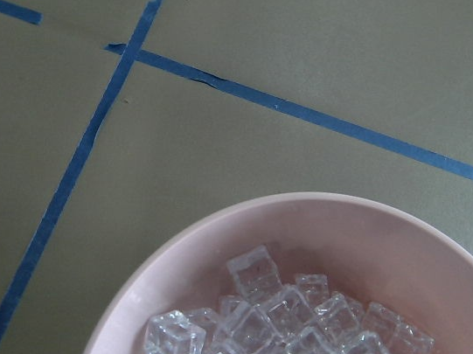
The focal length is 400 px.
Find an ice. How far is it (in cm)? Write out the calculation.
Pixel: (253, 269)
Opposite edges: (245, 253), (266, 298)
Size in the image = sqrt((266 - 245)^2 + (298 - 253)^2) = 50 px
Real size: about 2.8 cm
Depth = focal length * real size / size in the image = 400 * 2.8 / 50 = 22.4 cm
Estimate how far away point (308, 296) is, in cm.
22.9
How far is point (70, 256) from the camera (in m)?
0.26
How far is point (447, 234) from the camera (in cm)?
28.1
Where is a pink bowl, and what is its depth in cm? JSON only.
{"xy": [381, 255], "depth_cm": 20.6}
